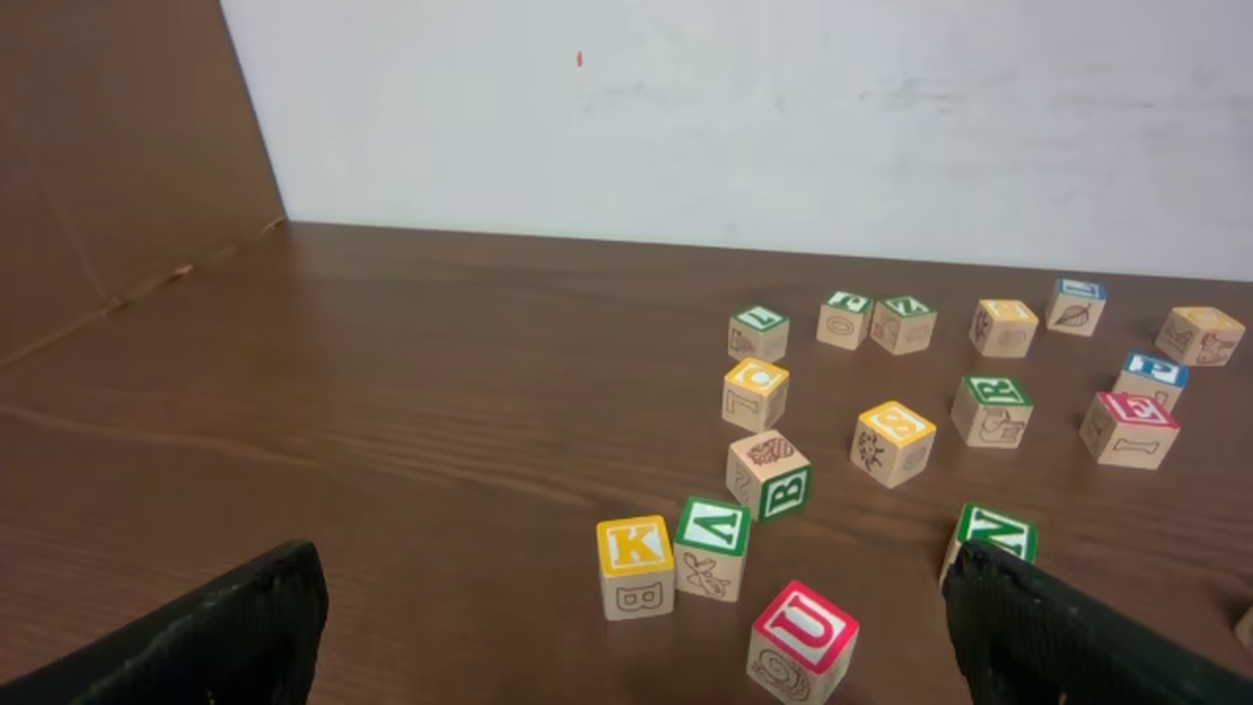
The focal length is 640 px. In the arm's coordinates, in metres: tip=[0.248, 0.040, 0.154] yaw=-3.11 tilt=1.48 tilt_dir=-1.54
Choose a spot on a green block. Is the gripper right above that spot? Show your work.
Green block: pixel (715, 521)
Where the gripper would land: below the picture
Offset right in the picture ≈ 0.037 m
Offset up in the picture ≈ 0.138 m
Picture right, in the arm's axes = (cos(yaw), sin(yaw)) = (cos(-3.11), sin(-3.11)) = (-1.000, -0.032)
Picture up, in the arm's axes = (-sin(yaw), cos(yaw)) = (0.032, -1.000)
Move = offset right · picture right + offset up · picture up = 0.037 · (-1.000, -0.032) + 0.138 · (0.032, -1.000) = (-0.033, -0.139) m
New position = tip + move = (0.248, 0.040) + (-0.033, -0.139) = (0.215, -0.099) m
Length of the move = √((-0.033)² + (-0.139)²) = 0.143 m
Lined up (within 0.02 m)? 0.143 ≥ 0.02, so no
